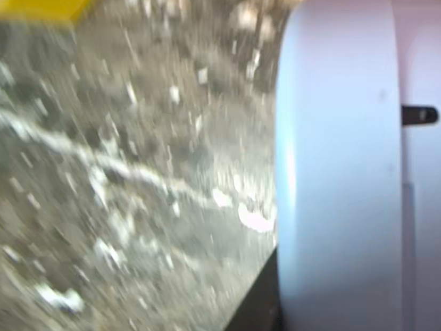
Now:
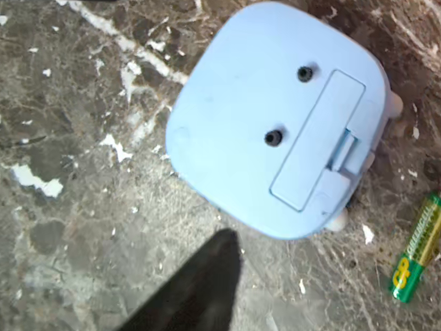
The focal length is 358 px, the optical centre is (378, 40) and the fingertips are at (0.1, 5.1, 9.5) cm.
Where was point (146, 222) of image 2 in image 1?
[155, 310]
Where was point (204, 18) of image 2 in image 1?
[140, 104]
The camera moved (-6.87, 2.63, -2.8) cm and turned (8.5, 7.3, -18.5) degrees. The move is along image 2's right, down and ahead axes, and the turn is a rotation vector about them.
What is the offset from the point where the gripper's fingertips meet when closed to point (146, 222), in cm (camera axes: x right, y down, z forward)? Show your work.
Match in image 1: (155, 310)
Lens distortion: small
With the camera's turn undone = (155, 310) rotated by (-8.5, -7.3, 18.5) degrees = (-57, 324)
Parallax in x = -57 − 146 = -203 px
Pixels from centre = -57 − 378 = -435 px
Depth = (focal length × move right − pixels from centre × move ahead) / parallax = (358 × (-6.87) − (-435) × (-2.8)) / (-203) = (-2459.46 − 1218) / (-203) = -3677.46 / (-203) = 18.1 cm
Right of the camera ≈ -11.8 cm
Down from the camera ≈ 8.6 cm
Offset = (right, down, depth) − fingertips = (-11.8, 8.6, 18.1) − (0.1, 5.1, 9.5) = (-11.9, 3.5, 8.6) cm
If I closed now, would that point be between the fingertips? no
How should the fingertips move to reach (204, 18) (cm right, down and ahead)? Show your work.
Match in image 1: (140, 104)
Lens distortion: small
With the camera's turn undone = (140, 104) rotated by (-8.5, -7.3, 18.5) degrees = (43, 71)
Parallax in x = 43 − 204 = -161 px
Pixels from centre = 43 − 378 = -335 px
Depth = (focal length × move right − pixels from centre × move ahead) / parallax = (358 × (-6.87) − (-335) × (-2.8)) / (-161) = (-2459.46 − 938) / (-161) = -3397.46 / (-161) = 21.1 cm
Right of the camera = (x − centre x) × depth / focal length = (204 − 378) × 21.1 / 358 = -10.3 cm
Down from the camera = (y − centre y) × depth / focal length = (18 − 40) × 21.1 / 358 = -1.3 cm
Offset = (right, down, depth) − fingertips = (-10.3, -1.3, 21.1) − (0.1, 5.1, 9.5) = (-10.4, -6.4, 11.6) cm
If I closed now, would that point be between the fingertips? no
